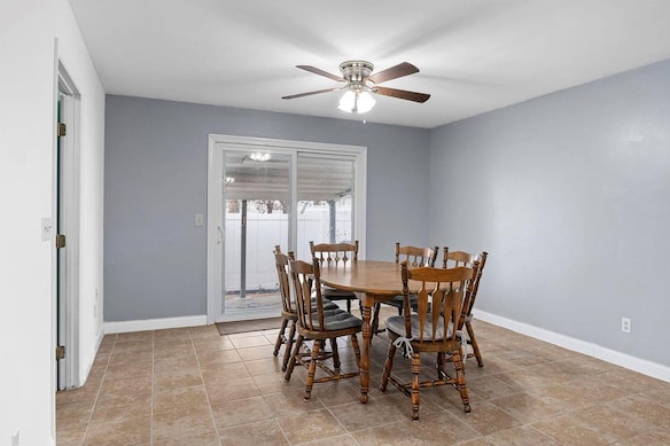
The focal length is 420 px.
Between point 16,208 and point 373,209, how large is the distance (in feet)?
13.5

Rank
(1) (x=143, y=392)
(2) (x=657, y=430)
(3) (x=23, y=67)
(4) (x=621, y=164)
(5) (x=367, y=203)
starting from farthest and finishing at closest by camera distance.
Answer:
1. (5) (x=367, y=203)
2. (4) (x=621, y=164)
3. (1) (x=143, y=392)
4. (2) (x=657, y=430)
5. (3) (x=23, y=67)

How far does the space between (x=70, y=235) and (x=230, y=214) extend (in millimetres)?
1985

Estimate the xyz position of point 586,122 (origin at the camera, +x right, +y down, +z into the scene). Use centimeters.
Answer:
(218, -87, 357)

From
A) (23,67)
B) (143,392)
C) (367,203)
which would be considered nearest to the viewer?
(23,67)

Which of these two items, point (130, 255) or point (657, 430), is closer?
point (657, 430)

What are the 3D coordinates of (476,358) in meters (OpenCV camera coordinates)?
(1.10, 1.05, 3.25)

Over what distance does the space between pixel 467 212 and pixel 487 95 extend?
1477 millimetres

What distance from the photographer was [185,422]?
7.90 feet

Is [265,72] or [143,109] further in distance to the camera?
[143,109]

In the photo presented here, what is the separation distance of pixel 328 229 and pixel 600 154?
2.99 m

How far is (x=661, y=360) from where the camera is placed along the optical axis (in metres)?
3.04

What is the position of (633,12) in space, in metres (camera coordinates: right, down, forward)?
(1.69, -1.20, 2.33)

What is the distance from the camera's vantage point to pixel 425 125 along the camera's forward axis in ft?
17.8

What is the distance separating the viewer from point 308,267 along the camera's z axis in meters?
2.62

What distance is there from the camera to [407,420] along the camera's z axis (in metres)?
2.43

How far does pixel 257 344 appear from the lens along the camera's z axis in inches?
151

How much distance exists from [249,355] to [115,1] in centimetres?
266

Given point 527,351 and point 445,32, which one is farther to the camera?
point 527,351

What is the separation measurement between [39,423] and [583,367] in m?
3.51

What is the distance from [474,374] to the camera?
310 centimetres

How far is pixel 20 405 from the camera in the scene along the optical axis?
1.62 meters

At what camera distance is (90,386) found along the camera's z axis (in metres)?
2.88
